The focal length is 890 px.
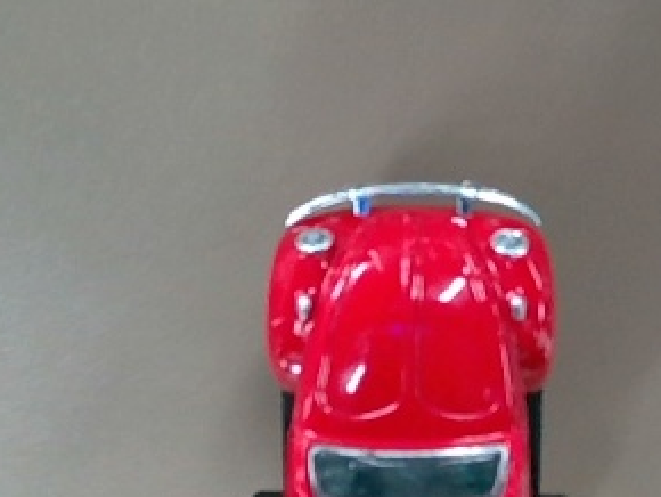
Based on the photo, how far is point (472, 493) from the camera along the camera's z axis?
130 mm

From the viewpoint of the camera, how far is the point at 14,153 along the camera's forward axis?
194 mm

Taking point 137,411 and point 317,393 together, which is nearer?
point 317,393

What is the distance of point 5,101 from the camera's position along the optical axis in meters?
0.19

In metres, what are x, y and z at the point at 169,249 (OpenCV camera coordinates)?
(-0.034, 0.000, 0.197)

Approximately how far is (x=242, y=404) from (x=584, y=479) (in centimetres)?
8.2

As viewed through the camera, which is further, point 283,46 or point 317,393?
point 283,46

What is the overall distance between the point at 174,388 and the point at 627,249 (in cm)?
10.6

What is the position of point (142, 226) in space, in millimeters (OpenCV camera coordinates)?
(-39, -5, 196)

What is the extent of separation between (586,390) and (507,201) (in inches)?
2.29

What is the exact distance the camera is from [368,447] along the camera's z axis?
13.3 cm

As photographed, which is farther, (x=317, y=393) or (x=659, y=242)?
(x=659, y=242)

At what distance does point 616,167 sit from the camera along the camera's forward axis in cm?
19.2

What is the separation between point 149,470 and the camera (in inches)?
8.08

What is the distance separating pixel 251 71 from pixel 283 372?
0.231 feet

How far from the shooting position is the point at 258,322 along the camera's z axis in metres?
0.20

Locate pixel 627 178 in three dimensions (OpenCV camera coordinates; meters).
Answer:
(0.067, -0.016, 0.192)

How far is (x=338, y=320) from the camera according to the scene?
13.9 centimetres

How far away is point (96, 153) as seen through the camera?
0.634 feet

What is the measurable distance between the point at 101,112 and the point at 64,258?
0.03m

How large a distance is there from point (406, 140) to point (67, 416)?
0.10m
